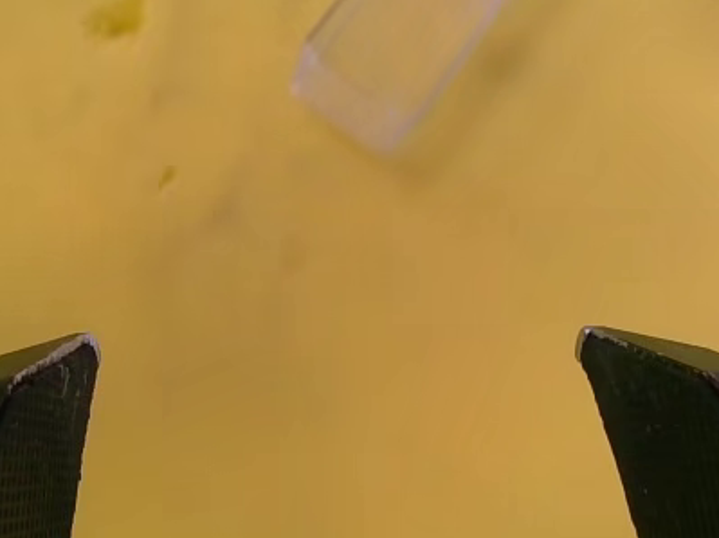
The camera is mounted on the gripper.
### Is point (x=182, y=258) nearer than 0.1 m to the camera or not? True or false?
false

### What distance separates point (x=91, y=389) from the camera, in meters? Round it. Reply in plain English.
Looks like 0.10 m.

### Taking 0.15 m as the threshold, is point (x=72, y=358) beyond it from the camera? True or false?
false

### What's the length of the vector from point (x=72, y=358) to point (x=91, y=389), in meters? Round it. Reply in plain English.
I get 0.01 m.

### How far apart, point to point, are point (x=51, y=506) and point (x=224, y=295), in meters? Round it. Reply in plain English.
About 0.10 m, straight-line.

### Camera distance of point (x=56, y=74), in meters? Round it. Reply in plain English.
Maybe 0.19 m.

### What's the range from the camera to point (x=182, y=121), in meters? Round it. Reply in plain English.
Close to 0.19 m.

